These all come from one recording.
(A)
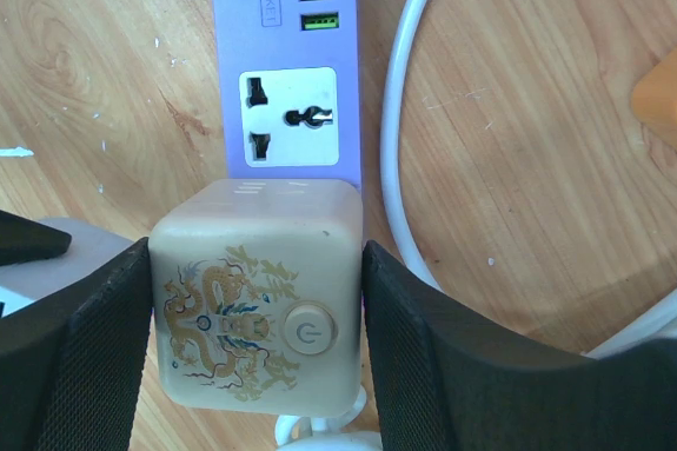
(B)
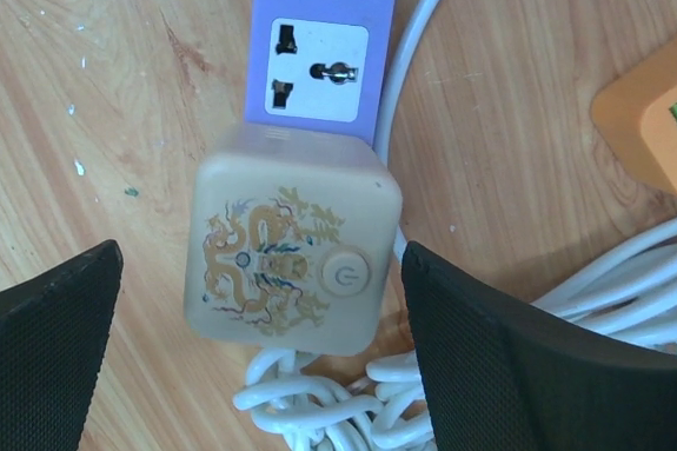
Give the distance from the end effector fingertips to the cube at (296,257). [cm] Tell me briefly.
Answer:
Roughly 1.6 cm.
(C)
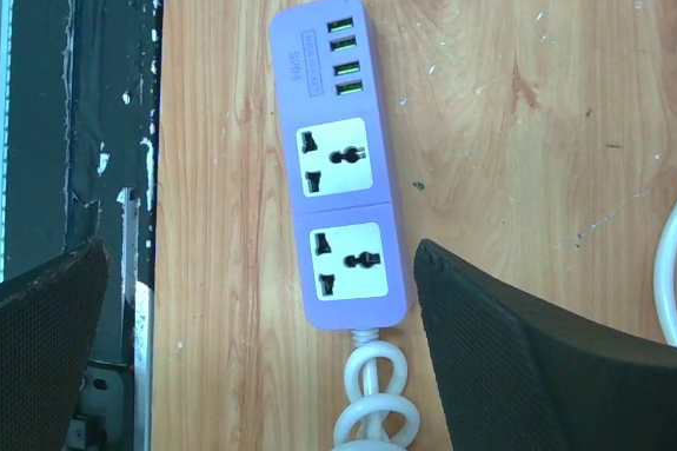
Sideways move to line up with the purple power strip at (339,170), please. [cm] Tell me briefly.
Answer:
For the purple power strip at (339,170): 3.4 cm right.
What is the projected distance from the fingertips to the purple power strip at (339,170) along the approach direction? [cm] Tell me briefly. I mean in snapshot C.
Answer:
Looks like 7.9 cm.
